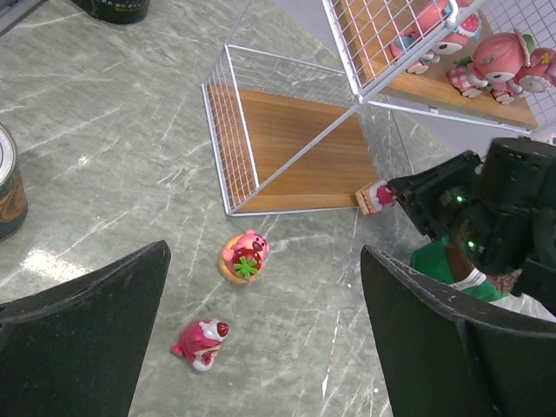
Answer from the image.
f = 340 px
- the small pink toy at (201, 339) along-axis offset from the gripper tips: 2.4 centimetres
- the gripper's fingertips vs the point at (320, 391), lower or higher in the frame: Higher
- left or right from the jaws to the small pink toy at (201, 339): Left
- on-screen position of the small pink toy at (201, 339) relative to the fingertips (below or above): Below
